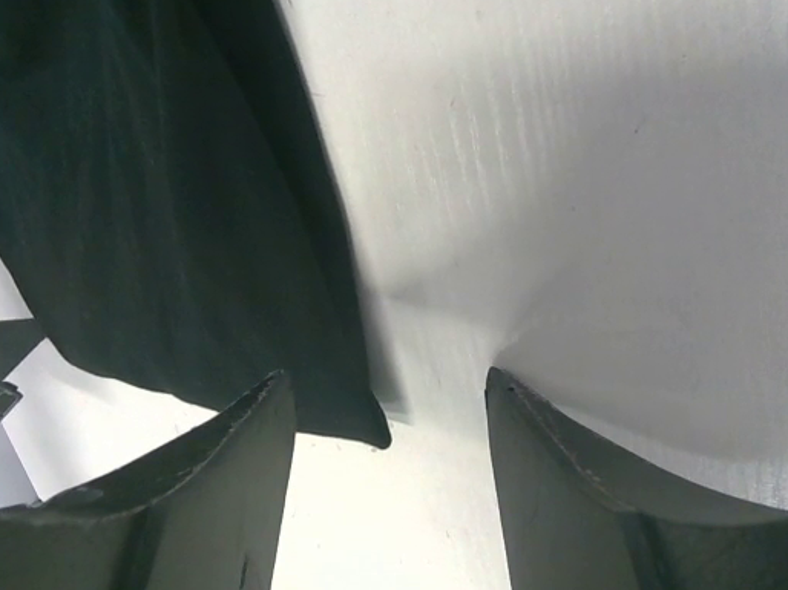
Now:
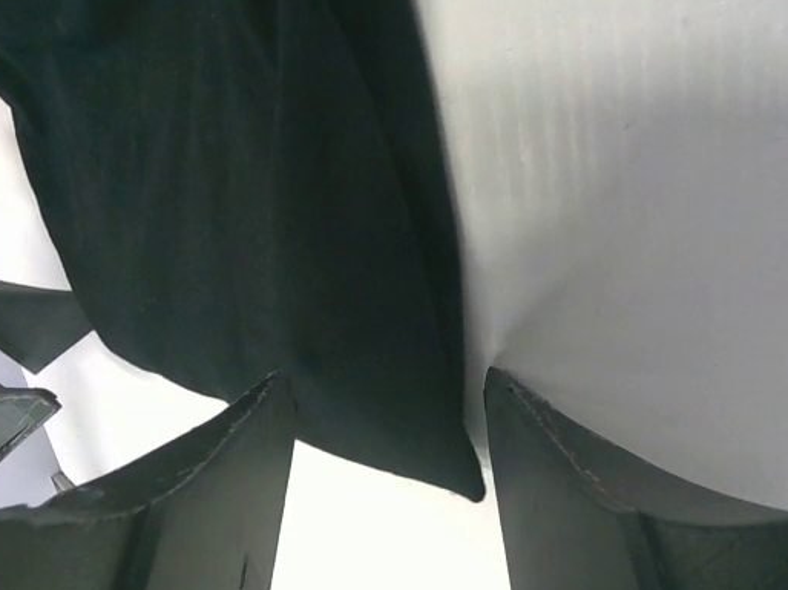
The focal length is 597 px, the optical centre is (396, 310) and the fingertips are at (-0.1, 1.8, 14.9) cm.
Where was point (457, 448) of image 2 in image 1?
[365, 405]
